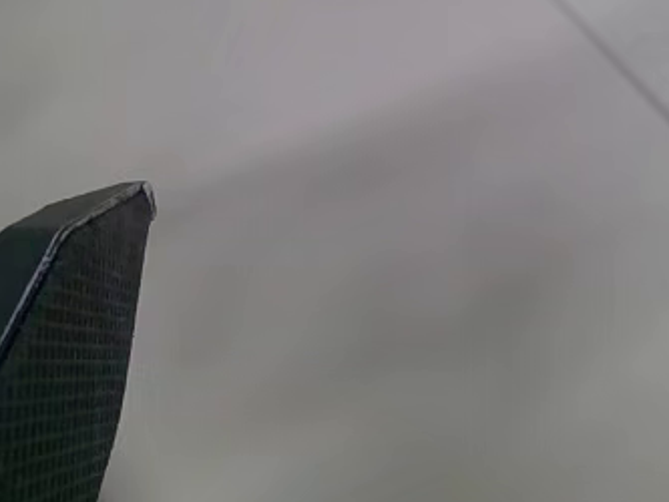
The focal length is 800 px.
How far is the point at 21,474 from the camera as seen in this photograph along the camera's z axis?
0.065 m

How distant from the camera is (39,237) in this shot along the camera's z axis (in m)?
0.074

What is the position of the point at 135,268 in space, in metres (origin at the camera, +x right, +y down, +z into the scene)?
(-0.024, 0.002, 0.098)

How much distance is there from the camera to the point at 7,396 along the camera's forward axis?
63 millimetres

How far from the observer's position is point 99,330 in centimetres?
8.3

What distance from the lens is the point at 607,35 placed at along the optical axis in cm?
29.4

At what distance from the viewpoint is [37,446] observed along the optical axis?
6.7 cm

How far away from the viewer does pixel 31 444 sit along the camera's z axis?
67mm

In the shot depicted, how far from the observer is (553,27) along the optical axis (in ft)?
0.962

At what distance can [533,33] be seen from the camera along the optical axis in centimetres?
29.0
